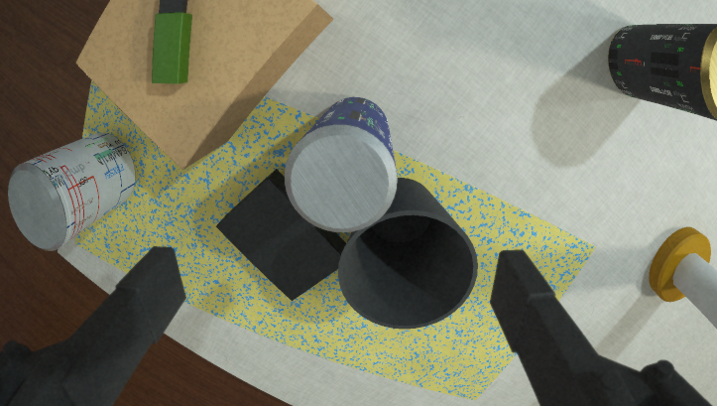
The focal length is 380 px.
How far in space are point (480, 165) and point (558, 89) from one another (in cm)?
9.5

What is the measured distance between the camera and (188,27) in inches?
7.42

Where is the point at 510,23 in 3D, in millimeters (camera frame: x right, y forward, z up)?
(120, 258, 142)

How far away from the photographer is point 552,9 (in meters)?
0.25

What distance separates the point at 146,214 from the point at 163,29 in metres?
0.21

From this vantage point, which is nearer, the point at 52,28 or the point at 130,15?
the point at 130,15

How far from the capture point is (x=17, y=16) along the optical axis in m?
0.85

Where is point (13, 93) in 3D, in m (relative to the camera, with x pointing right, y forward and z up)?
(-1.298, 0.955, 0.407)

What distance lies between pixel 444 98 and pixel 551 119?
96 millimetres

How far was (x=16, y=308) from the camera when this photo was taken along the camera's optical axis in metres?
1.36

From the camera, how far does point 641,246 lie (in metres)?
0.32

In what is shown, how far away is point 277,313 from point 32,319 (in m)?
1.96

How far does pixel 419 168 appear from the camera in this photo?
30.5 centimetres

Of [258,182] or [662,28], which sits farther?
[258,182]

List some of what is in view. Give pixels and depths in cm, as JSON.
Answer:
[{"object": "plug", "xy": [172, 37], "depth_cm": 18.2}, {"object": "cup", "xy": [409, 263], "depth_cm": 29.9}, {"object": "box", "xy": [224, 50], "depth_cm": 19.7}, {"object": "can", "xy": [343, 168], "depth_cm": 16.8}]

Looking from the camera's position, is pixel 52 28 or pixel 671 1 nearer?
pixel 671 1

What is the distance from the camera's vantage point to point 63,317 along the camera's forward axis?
133.4 cm

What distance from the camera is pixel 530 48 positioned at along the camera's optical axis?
0.26 meters
